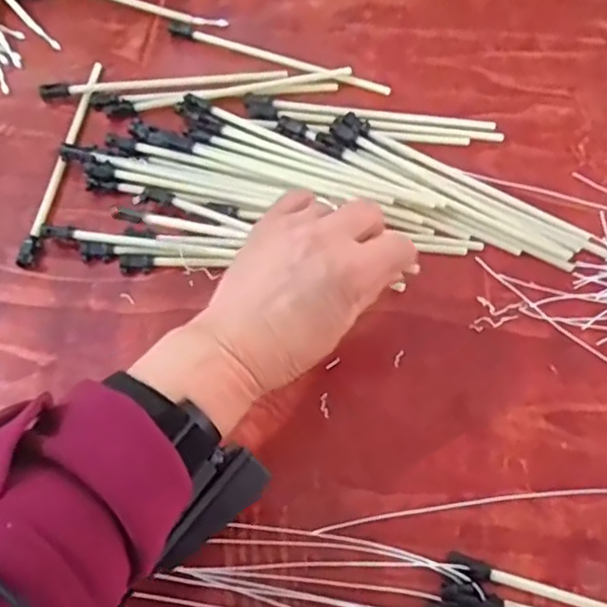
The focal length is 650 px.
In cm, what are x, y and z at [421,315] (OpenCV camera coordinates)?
(8.0, 0.8, 43.7)

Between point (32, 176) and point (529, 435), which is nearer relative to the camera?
point (529, 435)

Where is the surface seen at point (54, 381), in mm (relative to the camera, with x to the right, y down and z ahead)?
(-160, 50, 416)

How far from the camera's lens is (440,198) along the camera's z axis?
469mm

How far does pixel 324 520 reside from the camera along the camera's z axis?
37.2 cm

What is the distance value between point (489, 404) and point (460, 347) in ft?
0.136

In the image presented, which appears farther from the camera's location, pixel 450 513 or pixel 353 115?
pixel 353 115

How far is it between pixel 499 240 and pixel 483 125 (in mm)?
103

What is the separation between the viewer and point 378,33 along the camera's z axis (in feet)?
1.836

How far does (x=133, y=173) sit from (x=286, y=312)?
21.9 centimetres

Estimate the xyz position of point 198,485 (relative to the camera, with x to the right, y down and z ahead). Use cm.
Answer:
(-5.2, 9.0, 32.0)

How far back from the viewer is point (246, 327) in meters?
0.322

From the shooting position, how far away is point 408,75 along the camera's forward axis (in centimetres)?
53.9

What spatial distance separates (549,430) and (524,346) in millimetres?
57

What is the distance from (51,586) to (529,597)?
0.823 feet

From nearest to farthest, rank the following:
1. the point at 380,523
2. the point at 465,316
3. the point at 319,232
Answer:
the point at 319,232 → the point at 380,523 → the point at 465,316

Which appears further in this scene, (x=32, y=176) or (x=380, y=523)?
(x=32, y=176)

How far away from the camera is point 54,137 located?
51.3 cm

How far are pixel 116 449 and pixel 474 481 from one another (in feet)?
0.723

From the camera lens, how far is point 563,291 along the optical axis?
44.1 cm

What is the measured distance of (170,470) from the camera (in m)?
0.277

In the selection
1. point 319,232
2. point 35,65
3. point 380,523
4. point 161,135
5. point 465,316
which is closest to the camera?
point 319,232

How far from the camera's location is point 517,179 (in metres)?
0.491
